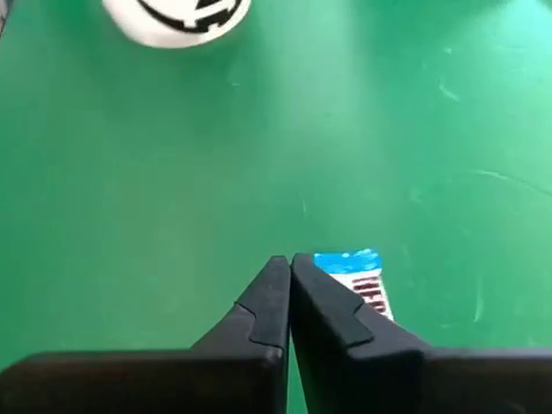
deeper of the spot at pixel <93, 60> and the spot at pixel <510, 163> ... The spot at pixel <93, 60>.
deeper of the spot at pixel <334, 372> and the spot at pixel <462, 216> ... The spot at pixel <462, 216>.
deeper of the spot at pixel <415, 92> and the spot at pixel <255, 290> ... The spot at pixel <415, 92>.
